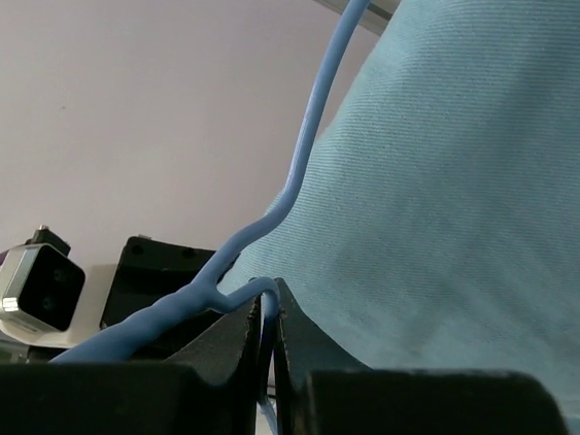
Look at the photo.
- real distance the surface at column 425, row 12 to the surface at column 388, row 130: 43mm
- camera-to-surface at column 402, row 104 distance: 154mm
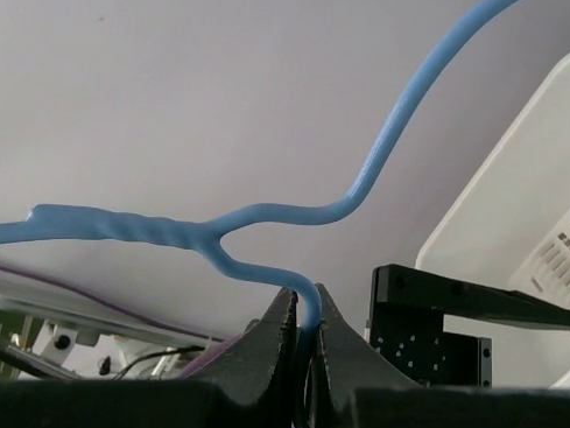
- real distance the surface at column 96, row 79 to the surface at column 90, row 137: 76mm
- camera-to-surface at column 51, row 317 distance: 720mm
